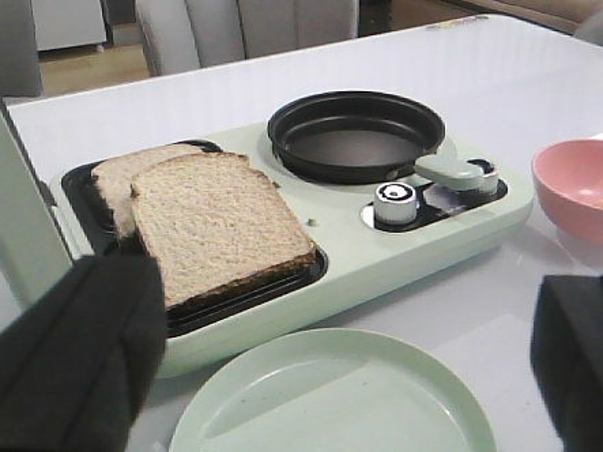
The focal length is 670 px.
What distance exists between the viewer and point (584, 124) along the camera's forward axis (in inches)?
30.41

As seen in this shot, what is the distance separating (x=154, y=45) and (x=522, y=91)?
737 millimetres

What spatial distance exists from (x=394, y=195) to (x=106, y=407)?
427 mm

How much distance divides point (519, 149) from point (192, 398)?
0.471 m

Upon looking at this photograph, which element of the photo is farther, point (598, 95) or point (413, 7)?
point (413, 7)

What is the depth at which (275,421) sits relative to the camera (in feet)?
1.404

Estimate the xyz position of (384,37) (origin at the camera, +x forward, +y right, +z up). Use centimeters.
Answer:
(107.1, 13.6, 31.0)

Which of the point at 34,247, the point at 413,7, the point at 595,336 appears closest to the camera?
the point at 595,336

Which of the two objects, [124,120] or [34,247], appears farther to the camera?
[124,120]

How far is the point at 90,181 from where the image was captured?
1.880ft

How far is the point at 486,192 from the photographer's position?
1.750 ft

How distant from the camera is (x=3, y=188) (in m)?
0.320

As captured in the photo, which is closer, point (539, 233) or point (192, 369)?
point (192, 369)

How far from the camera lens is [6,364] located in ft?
0.274

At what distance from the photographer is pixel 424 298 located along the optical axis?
52.4 centimetres

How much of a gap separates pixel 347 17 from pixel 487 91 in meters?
0.624

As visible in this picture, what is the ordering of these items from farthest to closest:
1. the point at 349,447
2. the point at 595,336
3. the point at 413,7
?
the point at 413,7
the point at 349,447
the point at 595,336

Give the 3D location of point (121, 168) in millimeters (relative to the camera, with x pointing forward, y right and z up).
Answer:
(568, -149, 49)

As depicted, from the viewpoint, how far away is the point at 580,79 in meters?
0.891

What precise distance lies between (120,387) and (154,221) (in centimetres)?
39.2

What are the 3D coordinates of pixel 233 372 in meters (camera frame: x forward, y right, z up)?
(0.443, -0.043, -0.092)

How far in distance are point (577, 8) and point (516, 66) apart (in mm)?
620

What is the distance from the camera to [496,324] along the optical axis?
49.6 centimetres
